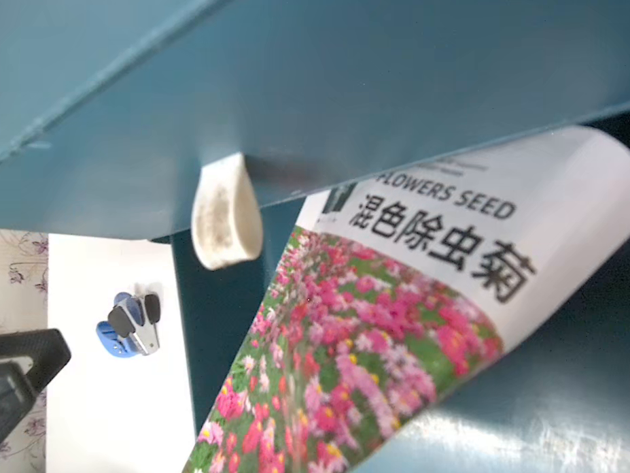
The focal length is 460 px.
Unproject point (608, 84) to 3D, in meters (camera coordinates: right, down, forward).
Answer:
(0.053, -0.025, 0.088)

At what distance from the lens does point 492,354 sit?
9.1cm

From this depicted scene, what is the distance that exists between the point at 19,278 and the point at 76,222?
1.920ft

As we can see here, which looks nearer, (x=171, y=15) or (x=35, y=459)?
(x=171, y=15)

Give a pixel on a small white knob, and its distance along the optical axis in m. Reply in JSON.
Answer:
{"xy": [225, 220], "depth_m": 0.094}

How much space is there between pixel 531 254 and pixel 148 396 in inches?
16.10

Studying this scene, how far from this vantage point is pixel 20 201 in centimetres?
11.8

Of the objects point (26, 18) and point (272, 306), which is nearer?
point (26, 18)

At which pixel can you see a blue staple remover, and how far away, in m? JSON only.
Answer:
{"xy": [131, 323], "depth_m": 0.404}

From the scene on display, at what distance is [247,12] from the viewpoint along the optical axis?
0.203 ft

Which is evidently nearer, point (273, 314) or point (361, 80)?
point (361, 80)

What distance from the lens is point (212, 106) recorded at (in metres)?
0.082

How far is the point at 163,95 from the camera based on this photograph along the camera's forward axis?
7.7 cm

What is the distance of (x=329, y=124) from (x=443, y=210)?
3.5 centimetres

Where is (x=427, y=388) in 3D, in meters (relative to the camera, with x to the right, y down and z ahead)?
(0.021, 0.027, 0.088)

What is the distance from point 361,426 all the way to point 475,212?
5.0 centimetres

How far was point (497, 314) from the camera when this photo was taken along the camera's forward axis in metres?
0.093

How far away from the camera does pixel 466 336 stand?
91mm

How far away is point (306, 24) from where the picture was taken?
0.213 ft

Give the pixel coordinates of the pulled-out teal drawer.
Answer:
[618, 418]
